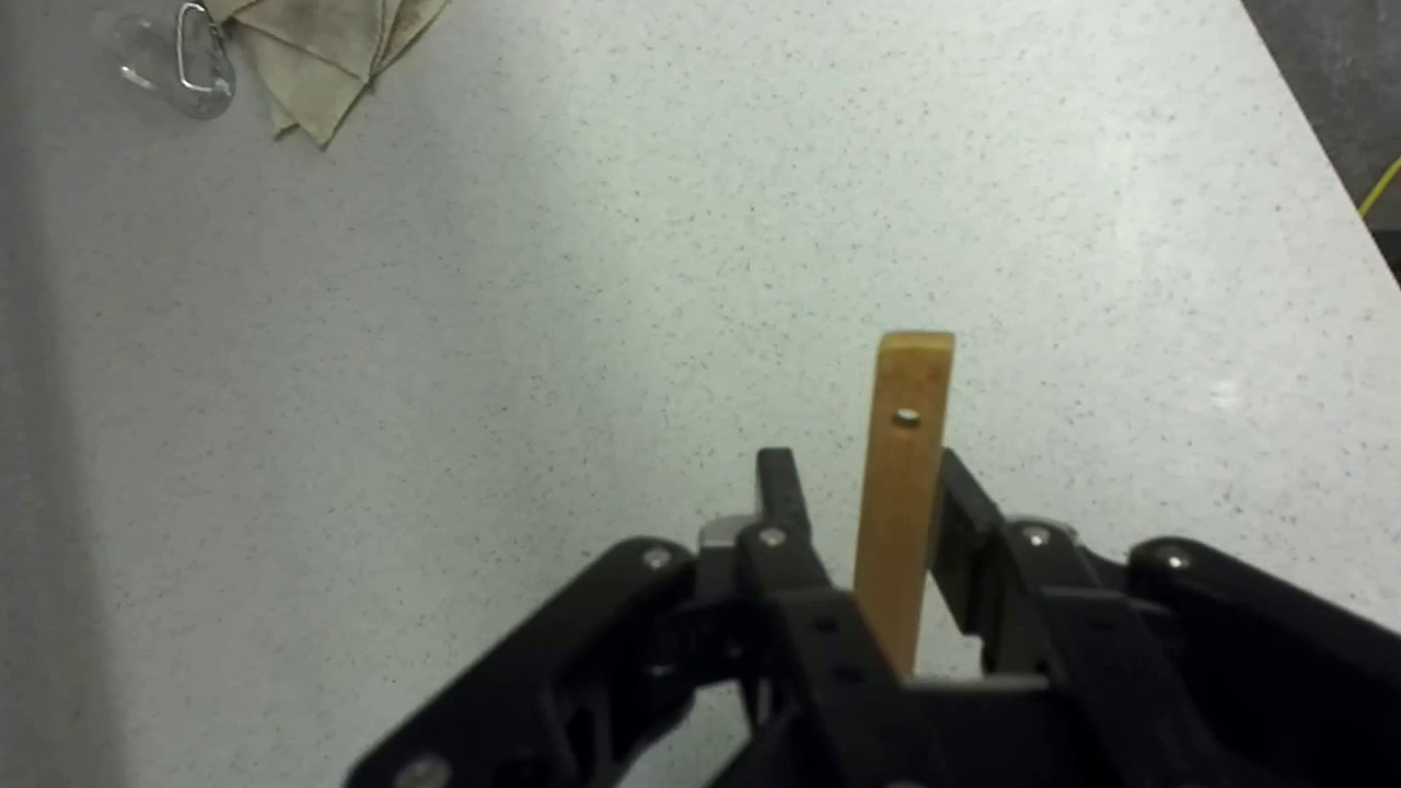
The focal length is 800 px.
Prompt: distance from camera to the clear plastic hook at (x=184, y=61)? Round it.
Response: 0.43 m

